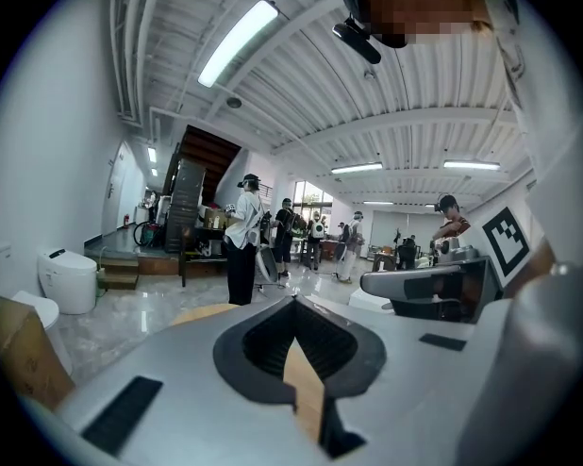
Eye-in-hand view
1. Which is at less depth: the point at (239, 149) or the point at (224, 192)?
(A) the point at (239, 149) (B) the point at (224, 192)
(A)
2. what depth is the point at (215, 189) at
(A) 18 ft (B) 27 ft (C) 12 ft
(C)
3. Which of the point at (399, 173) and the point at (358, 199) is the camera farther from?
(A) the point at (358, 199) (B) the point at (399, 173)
(A)
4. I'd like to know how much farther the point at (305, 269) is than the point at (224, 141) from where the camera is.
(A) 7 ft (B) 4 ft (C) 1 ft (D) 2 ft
(B)
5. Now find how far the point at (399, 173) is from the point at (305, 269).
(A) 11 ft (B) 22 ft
(A)
